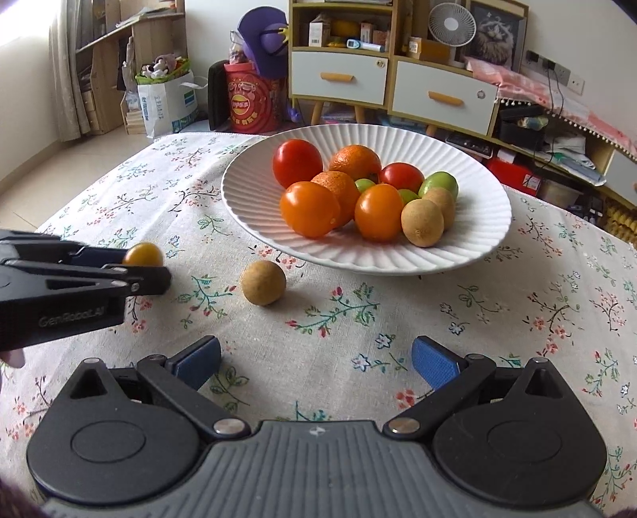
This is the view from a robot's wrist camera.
[request] Work out how far the surface at column 201, row 153 is from the camera's viewpoint. Answer in inches.
[reply] It's 12.7 in away.
[request] Depth of the surface at column 522, row 358 from the viewer? Answer in inches.
[reply] Maybe 5.5 in.
[request] camera to the surface at column 487, row 215 distance pls
Answer in inches.
[reply] The surface at column 487, row 215 sits about 6.7 in away.
[request] Less than 4 in between the lens and the surface at column 498, row 228? Reply YES or NO.
[reply] NO.
[request] Between the surface at column 499, row 409 and the surface at column 467, row 77, which is nearer the lens?
[reply] The surface at column 499, row 409 is closer.
[request] Kindly provide the distance between the surface at column 420, row 101 and the surface at column 499, row 409. Answer in inches.
[reply] roughly 41.7 in
